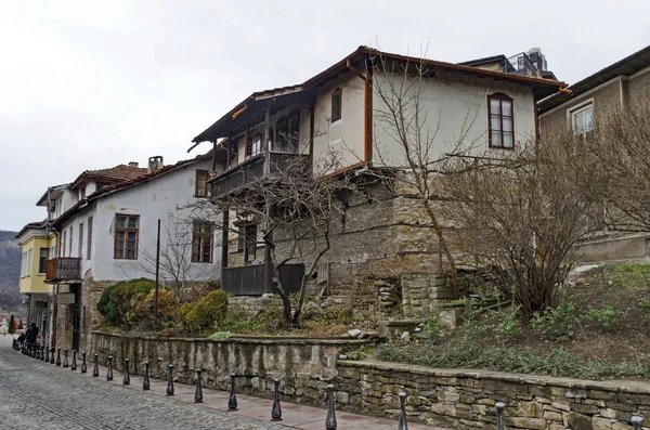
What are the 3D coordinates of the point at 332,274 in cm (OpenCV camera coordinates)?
(21, 178, 1841)

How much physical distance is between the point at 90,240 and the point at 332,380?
18251mm

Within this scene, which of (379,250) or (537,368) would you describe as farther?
(379,250)

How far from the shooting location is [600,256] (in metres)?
18.0

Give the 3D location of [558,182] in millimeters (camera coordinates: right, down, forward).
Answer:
(4087, -569, 10812)

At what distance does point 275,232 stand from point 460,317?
11489 millimetres

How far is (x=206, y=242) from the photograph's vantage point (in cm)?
2772

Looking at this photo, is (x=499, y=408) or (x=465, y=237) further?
(x=465, y=237)

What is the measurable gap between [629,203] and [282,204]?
33.4 feet

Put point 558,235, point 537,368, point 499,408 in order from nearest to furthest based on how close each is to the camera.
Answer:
1. point 499,408
2. point 537,368
3. point 558,235

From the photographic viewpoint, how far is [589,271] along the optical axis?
13.9 metres

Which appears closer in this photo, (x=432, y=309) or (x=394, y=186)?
(x=432, y=309)

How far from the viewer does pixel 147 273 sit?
26.4 meters

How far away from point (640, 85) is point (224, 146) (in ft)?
50.6

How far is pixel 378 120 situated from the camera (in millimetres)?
16625

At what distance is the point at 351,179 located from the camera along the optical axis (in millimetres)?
17516

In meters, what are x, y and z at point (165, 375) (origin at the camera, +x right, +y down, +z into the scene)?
(-4.41, 4.42, 17.05)

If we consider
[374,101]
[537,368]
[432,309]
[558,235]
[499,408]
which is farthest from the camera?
[374,101]

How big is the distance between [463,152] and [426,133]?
1.20 m

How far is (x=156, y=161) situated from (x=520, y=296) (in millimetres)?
25096

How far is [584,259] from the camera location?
17.9m

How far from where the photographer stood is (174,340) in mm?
16625

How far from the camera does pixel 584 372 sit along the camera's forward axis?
8.14m
